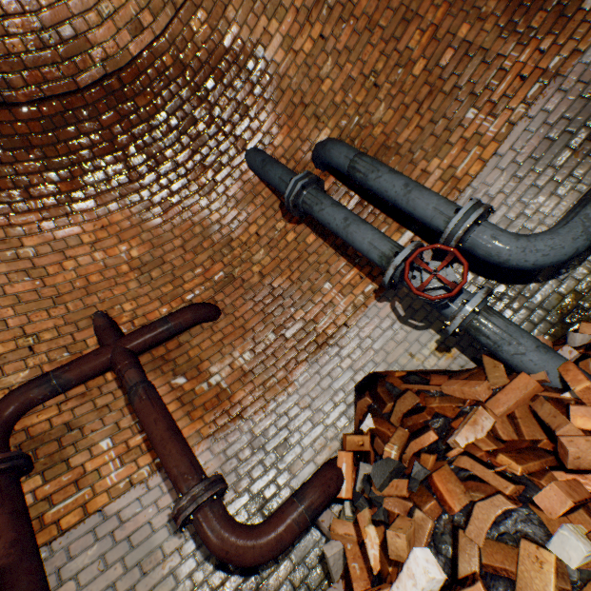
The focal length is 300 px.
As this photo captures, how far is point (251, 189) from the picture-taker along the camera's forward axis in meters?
3.56

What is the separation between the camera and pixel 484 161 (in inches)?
119

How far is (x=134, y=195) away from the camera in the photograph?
3139 mm

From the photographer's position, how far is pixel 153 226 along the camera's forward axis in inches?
129

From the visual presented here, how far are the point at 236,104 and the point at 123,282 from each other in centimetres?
223

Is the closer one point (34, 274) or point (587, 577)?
point (587, 577)

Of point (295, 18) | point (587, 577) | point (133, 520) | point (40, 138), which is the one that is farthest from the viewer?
point (295, 18)

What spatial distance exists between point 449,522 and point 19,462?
2724mm

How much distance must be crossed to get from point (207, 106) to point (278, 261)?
1.77 meters

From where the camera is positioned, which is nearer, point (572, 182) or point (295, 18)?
point (572, 182)

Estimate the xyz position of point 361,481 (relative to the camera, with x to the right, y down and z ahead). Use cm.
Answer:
(49, 137, 225)

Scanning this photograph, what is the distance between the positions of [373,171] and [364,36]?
1.64m

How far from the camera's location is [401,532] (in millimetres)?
1437

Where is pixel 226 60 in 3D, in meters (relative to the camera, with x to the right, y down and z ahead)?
(-0.70, -2.36, 3.06)

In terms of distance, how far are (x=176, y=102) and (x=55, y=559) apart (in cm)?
381

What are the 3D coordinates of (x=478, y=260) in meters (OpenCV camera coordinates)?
(1.79, -0.34, 2.98)

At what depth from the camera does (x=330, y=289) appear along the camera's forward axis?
343 cm

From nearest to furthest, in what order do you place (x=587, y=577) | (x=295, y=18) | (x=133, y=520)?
(x=587, y=577) → (x=133, y=520) → (x=295, y=18)

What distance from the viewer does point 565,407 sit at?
168cm

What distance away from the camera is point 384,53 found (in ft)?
10.6

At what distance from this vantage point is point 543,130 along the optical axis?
2782mm

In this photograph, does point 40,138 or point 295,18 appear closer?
point 40,138

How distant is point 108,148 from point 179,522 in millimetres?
3196
